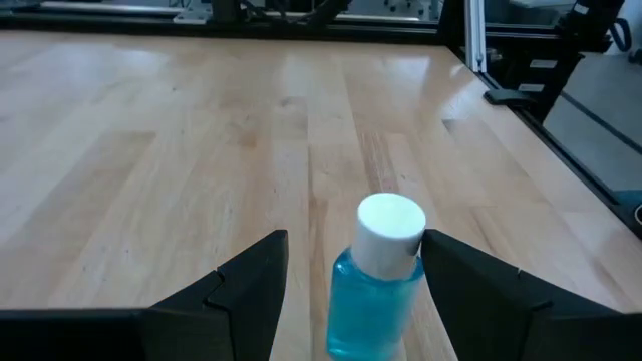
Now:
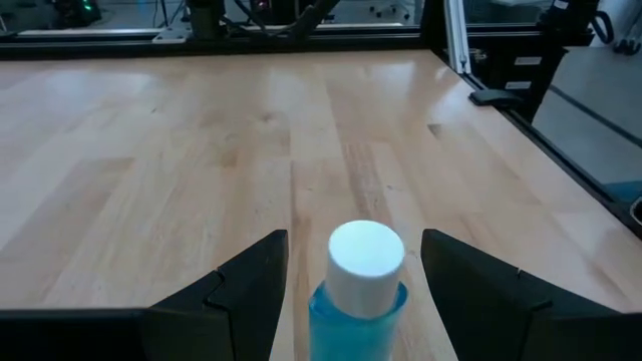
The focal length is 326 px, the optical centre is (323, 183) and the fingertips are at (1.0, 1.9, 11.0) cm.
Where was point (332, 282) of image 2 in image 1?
[357, 242]
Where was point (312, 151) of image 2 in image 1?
[329, 138]
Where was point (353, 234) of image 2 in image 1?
[379, 201]
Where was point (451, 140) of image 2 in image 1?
[464, 136]
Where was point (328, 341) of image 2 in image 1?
[349, 301]
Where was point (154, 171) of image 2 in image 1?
[176, 147]
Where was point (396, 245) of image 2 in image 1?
[419, 215]
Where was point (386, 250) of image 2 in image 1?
[409, 217]
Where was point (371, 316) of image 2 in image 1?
[392, 278]
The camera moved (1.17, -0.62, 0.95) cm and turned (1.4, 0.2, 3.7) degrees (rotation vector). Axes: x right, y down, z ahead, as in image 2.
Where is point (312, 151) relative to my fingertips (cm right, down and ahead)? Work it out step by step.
Match in image 1: (329, 138)
Lens distortion: small
With the camera's turn undone = (329, 138) rotated by (-1.4, -0.2, -3.7) degrees = (325, 146)
Shift in x = 325 - 312 = 13 px
Pixels from centre = 325 - 323 = 2 px
Depth = (focal length · move right - pixels from centre · move ahead) / shift = (326 · 1.17 - 2 · 0.95) / 13 = (381.42 - 1.9) / 13 = 379.52 / 13 = 29.2 cm
Right of the camera = (x - centre x) · depth / focal length = (312 - 323) · 29.2 / 326 = -1.0 cm
Down from the camera = (y - centre y) · depth / focal length = (151 - 183) · 29.2 / 326 = -2.9 cm
From the fingertips = (right, down, depth) - fingertips = (-1.0, -2.9, 29.2) - (1.0, 1.9, 11.0) = (-2.0, -4.8, 18.2) cm
If I closed now, would that point be between the fingertips? no
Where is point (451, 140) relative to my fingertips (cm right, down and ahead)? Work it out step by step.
Match in image 1: (464, 136)
Lens distortion: small
With the camera's turn undone = (464, 136) rotated by (-1.4, -0.2, -3.7) degrees = (459, 135)
Shift in x = 459 - 451 = 8 px, too small to triangulate
Depth by eye ≈ 30.8 cm
Right of the camera = (x - centre x) · depth / focal length = (451 - 323) · 30.8 / 326 = 12.1 cm
Down from the camera = (y - centre y) · depth / focal length = (140 - 183) · 30.8 / 326 = -4.1 cm
From the fingertips = (right, down, depth) - fingertips = (12.1, -4.1, 30.8) - (1.0, 1.9, 11.0) = (11.1, -6.0, 19.8) cm
If I closed now, would that point be between the fingertips? no
